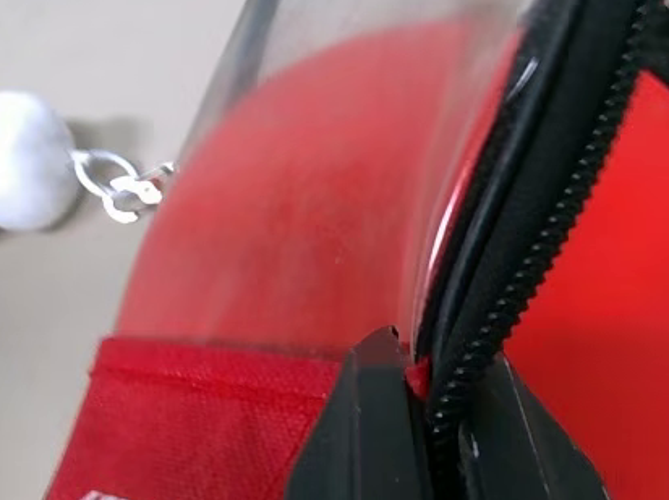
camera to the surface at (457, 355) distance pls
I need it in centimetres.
6.9 centimetres.
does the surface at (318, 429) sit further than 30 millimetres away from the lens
Yes.
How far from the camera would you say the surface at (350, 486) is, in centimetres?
6.1 centimetres.
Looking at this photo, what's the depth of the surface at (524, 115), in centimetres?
7.0 centimetres.
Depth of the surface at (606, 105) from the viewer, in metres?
0.068 metres.
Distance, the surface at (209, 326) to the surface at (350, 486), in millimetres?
83 millimetres.
